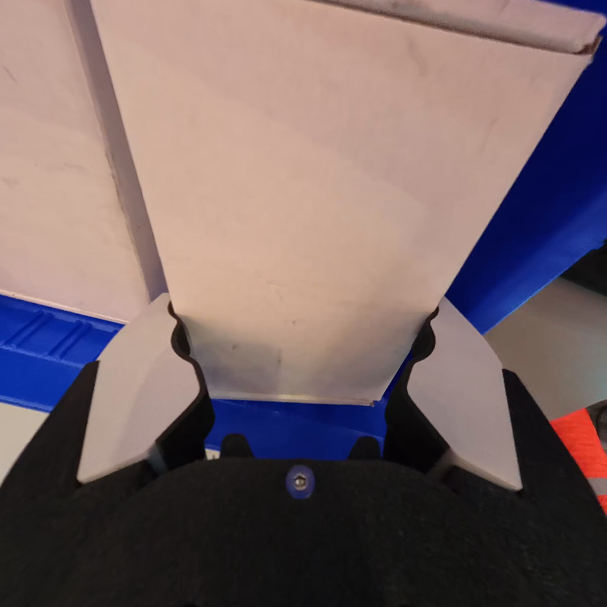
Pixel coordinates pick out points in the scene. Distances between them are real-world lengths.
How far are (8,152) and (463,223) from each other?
6.14 inches

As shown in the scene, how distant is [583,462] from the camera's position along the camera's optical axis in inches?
43.88

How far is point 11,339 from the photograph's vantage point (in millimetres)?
145

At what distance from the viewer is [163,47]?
0.053 m

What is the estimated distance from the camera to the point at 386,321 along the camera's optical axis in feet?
0.349

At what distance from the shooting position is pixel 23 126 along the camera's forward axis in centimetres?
8.3

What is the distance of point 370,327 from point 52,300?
0.175 metres

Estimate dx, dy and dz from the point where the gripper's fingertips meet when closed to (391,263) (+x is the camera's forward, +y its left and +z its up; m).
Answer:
(-0.056, -0.032, 0.005)

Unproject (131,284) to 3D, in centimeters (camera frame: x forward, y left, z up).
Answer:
(12.7, 8.6, 0.9)

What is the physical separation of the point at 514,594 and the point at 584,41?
0.330 ft

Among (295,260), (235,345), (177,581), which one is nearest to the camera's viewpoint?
(177,581)

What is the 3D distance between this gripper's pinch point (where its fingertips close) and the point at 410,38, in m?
0.105

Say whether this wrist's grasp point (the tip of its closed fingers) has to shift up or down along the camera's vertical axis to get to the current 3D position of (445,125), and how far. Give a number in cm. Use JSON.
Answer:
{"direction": "up", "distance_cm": 3.5}

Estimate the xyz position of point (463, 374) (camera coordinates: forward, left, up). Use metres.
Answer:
(0.078, -0.049, -0.022)

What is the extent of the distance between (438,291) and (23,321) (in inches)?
8.88

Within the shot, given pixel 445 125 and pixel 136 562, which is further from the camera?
pixel 445 125

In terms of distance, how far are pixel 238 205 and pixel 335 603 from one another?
85mm

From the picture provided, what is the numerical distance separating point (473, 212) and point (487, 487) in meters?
0.071

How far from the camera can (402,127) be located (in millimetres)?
63

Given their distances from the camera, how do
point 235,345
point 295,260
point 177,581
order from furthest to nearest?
point 235,345
point 295,260
point 177,581

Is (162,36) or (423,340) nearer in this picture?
(162,36)

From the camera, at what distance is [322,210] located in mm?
76

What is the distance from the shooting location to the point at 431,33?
2.05 inches

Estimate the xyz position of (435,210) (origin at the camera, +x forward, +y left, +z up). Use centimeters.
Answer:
(7.6, -4.0, 2.8)

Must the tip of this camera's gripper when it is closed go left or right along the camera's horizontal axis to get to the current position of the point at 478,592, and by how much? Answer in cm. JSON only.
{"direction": "right", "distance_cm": 2.7}

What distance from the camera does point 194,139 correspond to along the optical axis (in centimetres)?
6.4

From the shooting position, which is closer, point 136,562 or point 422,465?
point 136,562
